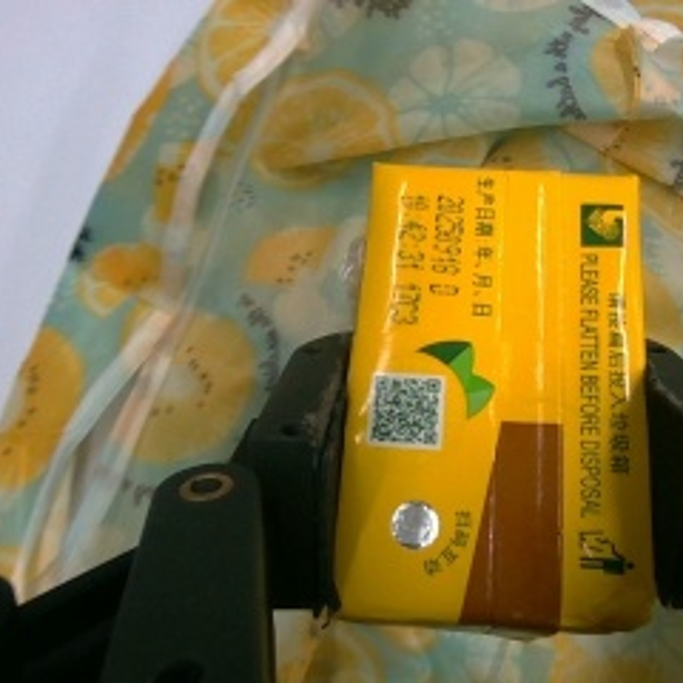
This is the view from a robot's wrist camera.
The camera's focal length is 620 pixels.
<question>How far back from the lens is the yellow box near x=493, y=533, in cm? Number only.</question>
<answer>8.1</answer>
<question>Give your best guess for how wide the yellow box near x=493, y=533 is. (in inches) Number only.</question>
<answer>1.6</answer>
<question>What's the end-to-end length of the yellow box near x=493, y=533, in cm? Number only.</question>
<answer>6.6</answer>
